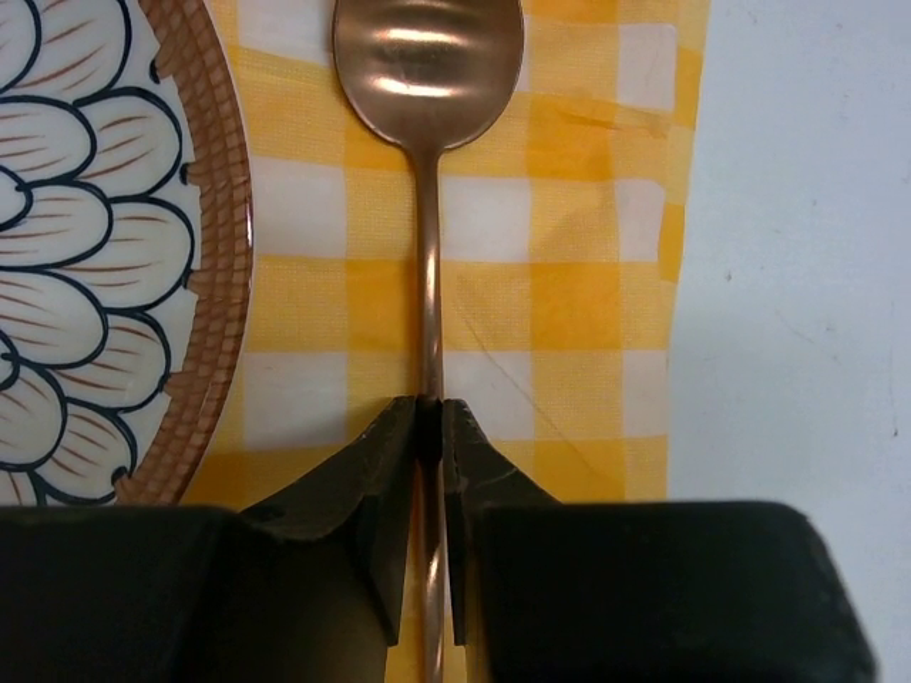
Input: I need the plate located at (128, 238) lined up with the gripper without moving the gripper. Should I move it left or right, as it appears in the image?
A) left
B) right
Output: B
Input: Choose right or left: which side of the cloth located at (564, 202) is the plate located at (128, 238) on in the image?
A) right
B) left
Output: B
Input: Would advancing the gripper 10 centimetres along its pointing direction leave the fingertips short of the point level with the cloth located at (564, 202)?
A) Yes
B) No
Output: B
